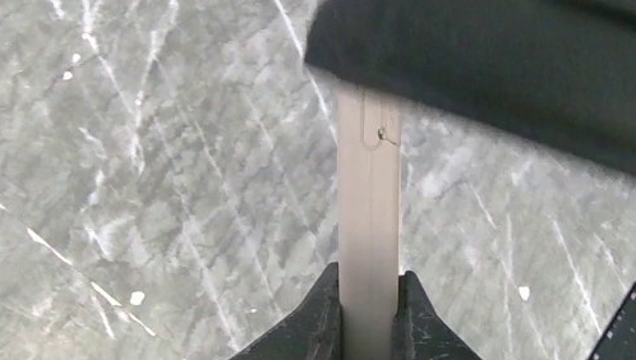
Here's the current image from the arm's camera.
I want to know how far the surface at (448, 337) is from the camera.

0.091 m

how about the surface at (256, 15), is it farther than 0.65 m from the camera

nope

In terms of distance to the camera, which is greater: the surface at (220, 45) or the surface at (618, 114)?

the surface at (220, 45)

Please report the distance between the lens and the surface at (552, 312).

0.366 m

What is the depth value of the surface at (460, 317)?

0.347 m

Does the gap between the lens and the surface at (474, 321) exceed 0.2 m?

yep

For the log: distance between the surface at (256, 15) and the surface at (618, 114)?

0.293 m

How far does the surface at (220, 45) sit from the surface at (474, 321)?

0.233 m

